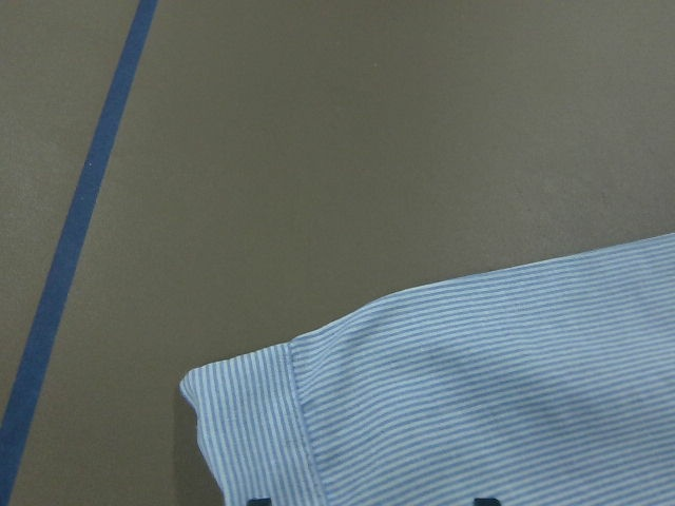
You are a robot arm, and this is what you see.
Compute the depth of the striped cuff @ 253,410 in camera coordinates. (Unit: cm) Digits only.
17.4
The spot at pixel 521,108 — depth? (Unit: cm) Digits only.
26.8
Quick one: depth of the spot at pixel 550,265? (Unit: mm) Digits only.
220
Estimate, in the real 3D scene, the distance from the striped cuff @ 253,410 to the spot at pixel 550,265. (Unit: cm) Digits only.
14.3
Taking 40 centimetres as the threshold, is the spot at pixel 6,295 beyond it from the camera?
no
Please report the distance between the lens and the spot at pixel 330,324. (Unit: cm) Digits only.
19.6
